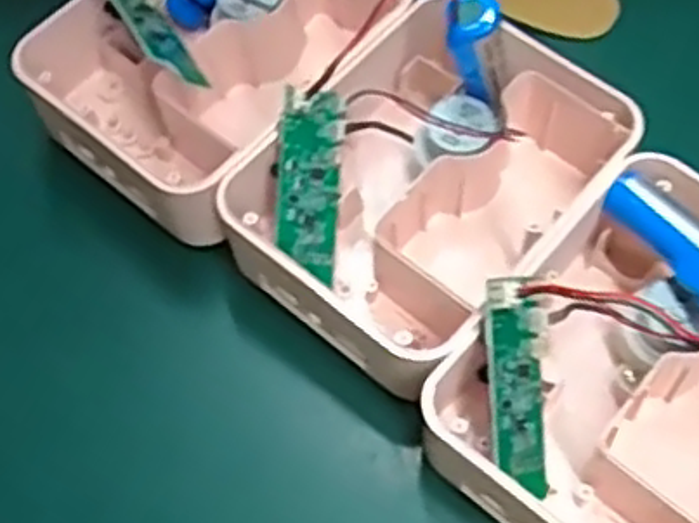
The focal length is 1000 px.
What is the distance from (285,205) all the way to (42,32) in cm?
11.6

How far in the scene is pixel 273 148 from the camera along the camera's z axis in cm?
34.4

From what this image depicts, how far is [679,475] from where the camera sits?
31.2cm

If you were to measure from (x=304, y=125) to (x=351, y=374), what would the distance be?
0.289 feet

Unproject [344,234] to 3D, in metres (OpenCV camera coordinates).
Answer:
(-0.002, -0.010, 0.363)

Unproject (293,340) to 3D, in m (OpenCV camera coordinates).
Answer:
(-0.020, 0.028, 0.356)

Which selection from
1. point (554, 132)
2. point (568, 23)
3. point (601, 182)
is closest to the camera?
point (601, 182)

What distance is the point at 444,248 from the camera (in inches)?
14.57

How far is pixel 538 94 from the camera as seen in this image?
359 mm

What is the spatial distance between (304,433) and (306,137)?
0.10m

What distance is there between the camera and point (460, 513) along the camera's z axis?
0.33m

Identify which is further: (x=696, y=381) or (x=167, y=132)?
(x=167, y=132)

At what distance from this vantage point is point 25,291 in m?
0.35

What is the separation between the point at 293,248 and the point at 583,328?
0.10 meters

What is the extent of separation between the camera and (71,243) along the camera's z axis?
0.36 metres

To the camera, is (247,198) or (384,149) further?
(384,149)

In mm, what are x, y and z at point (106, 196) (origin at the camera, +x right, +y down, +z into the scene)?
(-90, -24, 372)

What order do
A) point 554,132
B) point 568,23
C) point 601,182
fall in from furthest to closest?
point 568,23, point 554,132, point 601,182

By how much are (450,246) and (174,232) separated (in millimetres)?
101

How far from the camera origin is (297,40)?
1.306ft

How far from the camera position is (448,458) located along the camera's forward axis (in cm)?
31.3

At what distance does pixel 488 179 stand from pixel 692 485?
12.9 centimetres

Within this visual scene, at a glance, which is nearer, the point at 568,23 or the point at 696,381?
the point at 696,381
